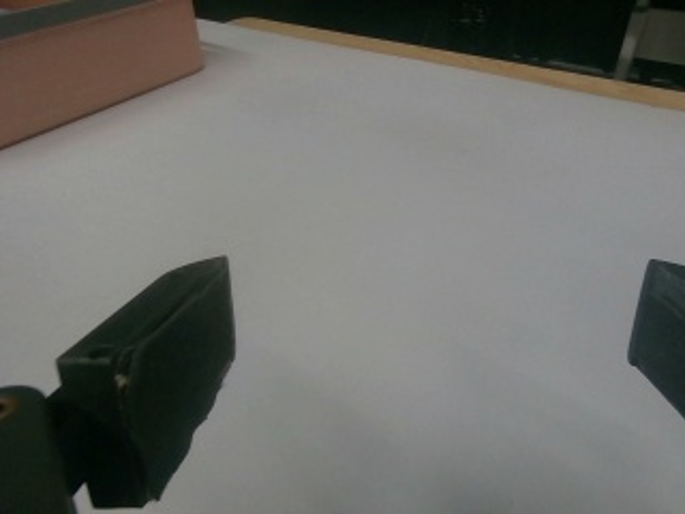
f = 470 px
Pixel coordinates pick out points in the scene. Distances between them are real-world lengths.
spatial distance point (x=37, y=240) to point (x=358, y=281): 19.8 centimetres.
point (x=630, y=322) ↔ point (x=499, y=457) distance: 9.3 centimetres.
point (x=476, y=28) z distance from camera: 165.3 centimetres.
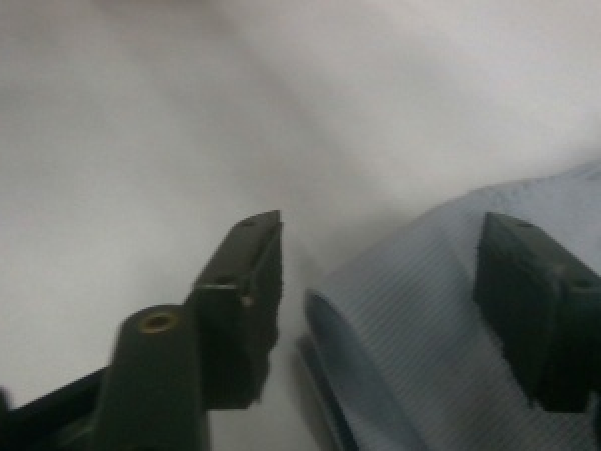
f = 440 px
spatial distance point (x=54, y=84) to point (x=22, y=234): 6.1 centimetres.
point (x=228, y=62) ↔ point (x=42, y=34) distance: 7.2 centimetres.
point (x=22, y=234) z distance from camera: 13.8 centimetres.
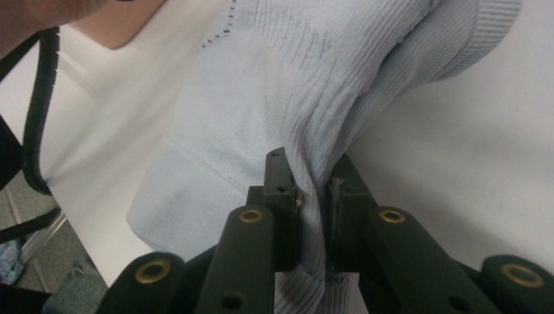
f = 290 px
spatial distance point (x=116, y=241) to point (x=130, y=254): 1.8 centimetres.
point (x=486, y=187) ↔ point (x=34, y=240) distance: 151.6 centimetres.
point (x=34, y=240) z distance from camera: 114.4 centimetres.
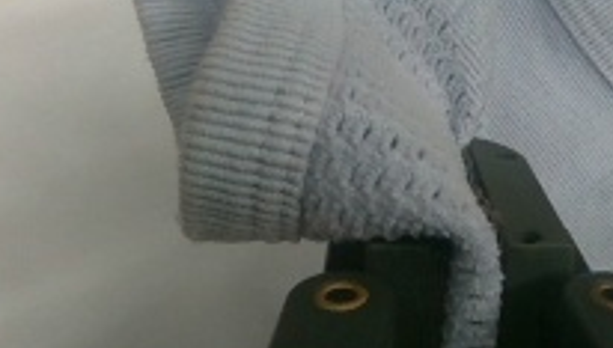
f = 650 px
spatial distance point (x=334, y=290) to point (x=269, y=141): 2.0 centimetres.
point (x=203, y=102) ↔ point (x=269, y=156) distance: 1.0 centimetres.
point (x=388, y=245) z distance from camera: 8.4 centimetres.
